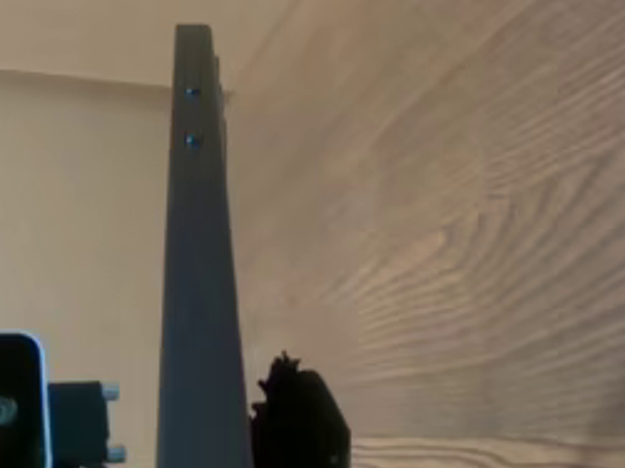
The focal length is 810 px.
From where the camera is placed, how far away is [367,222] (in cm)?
58.6

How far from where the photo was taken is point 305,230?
0.694m

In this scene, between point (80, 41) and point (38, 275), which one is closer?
point (80, 41)

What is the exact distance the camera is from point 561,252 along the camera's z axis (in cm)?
39.4

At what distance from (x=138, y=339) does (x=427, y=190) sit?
1.611ft

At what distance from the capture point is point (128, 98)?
3.118ft

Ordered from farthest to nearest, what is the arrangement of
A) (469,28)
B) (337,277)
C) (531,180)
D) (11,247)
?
(11,247) → (337,277) → (469,28) → (531,180)

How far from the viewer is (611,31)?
0.369 metres

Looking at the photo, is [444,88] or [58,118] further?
[58,118]

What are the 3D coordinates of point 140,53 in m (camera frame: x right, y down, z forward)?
(-0.176, -0.182, 0.814)

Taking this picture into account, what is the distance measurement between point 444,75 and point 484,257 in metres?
0.115

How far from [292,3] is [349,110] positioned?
164 mm

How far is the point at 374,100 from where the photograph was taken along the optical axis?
576 millimetres

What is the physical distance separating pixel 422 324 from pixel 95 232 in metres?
0.504

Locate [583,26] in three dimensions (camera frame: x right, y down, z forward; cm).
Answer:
(12.1, -9.4, 38.4)

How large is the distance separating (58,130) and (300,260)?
14.73 inches

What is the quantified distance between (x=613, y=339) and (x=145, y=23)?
0.540m

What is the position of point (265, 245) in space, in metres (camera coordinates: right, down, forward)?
(-0.048, 0.012, 0.790)

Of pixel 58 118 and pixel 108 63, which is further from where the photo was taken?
pixel 58 118

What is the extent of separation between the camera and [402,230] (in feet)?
1.769

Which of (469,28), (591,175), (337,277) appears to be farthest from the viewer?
(337,277)

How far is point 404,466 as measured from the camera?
1.746 feet

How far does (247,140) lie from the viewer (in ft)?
2.764
